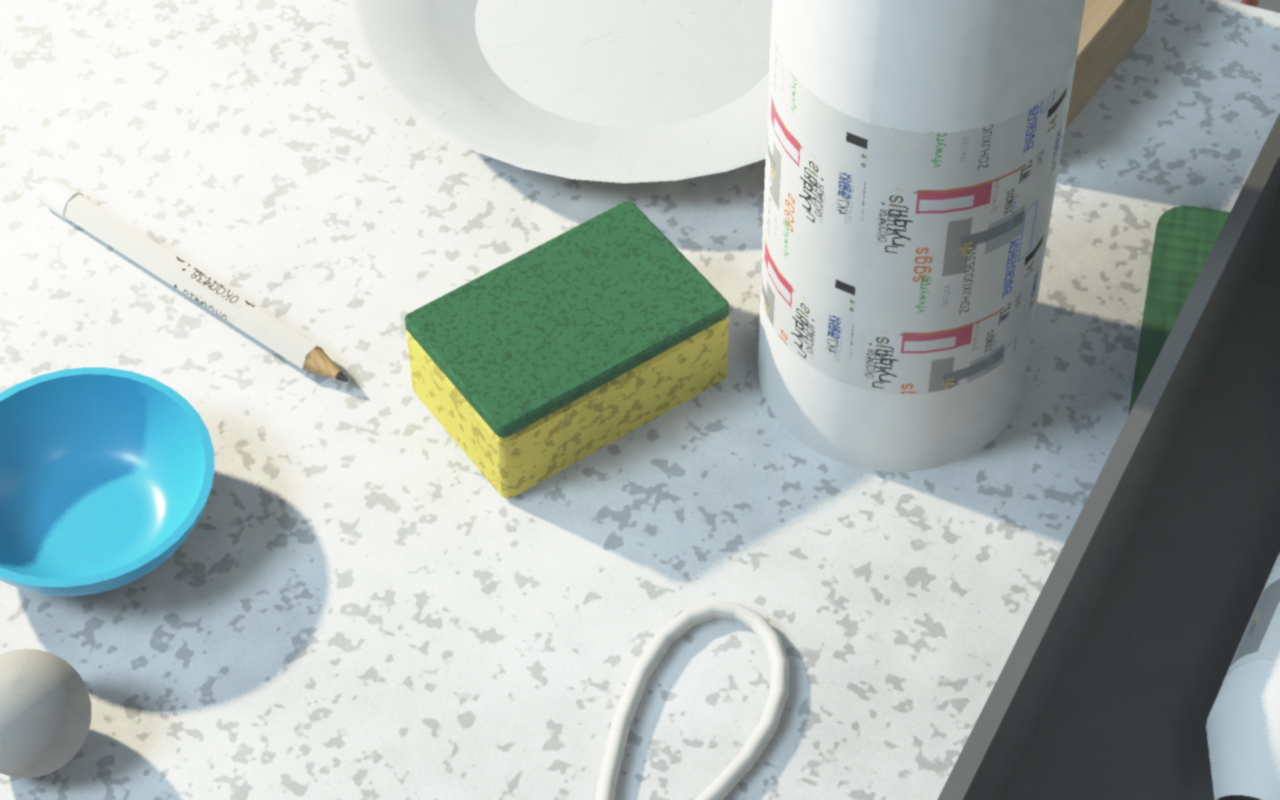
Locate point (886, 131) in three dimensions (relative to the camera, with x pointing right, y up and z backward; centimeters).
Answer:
(6.9, 7.5, -76.2)

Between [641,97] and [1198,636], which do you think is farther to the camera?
[641,97]

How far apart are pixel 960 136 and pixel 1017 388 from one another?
0.145 meters

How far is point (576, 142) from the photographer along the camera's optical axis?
95.9 cm

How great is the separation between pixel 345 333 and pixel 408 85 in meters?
0.101

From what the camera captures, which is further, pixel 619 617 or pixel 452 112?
pixel 452 112

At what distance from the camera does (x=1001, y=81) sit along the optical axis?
0.749 m

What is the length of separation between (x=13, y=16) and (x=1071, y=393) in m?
0.416

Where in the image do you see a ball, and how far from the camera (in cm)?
(40, 713), 78.5 cm

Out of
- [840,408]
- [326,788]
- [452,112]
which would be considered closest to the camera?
[326,788]

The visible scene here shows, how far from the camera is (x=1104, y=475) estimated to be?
782mm

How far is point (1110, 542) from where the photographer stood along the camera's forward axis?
0.814 meters

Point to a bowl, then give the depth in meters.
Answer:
[97,479], 0.875 meters

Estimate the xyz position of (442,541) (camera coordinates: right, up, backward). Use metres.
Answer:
(-0.062, -0.045, -0.864)

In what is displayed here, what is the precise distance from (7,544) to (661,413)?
0.695 ft

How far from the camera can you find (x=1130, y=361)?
0.908m

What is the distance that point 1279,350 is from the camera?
35.62 inches

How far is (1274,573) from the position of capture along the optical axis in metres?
0.807

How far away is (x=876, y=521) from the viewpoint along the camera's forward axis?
34.16 inches
